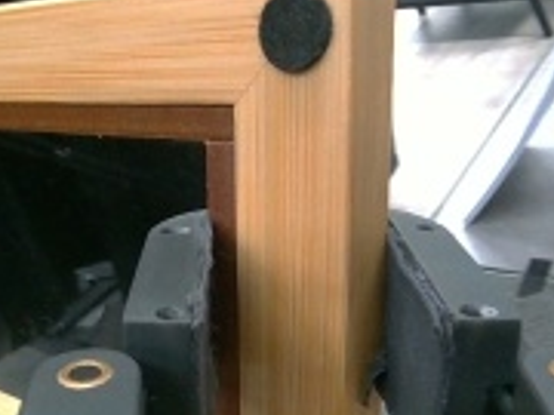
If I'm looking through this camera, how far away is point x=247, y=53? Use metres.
0.085 metres
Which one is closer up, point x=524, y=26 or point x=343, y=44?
Point x=343, y=44
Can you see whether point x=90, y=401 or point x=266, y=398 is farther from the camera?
Point x=266, y=398
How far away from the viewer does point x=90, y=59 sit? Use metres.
0.103 metres
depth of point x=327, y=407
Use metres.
0.089 metres
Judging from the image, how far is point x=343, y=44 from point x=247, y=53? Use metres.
0.013 metres
